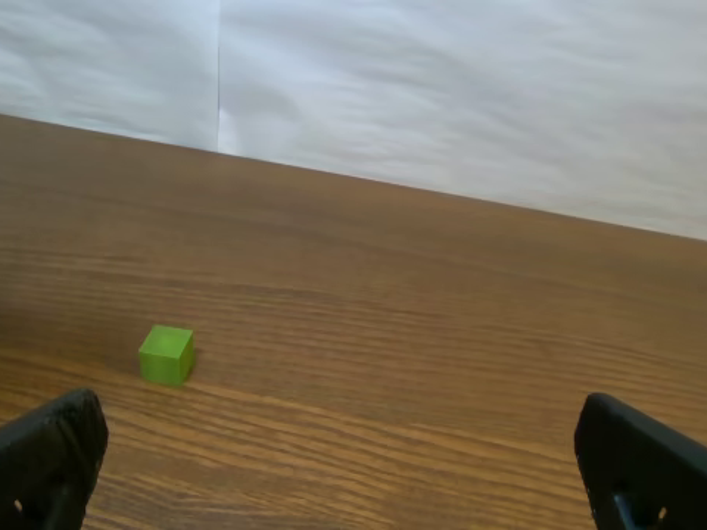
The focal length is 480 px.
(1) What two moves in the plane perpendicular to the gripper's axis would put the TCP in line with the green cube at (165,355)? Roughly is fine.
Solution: 11 cm to the left, 12 cm down.
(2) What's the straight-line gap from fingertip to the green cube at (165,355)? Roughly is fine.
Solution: Approx. 23 cm.
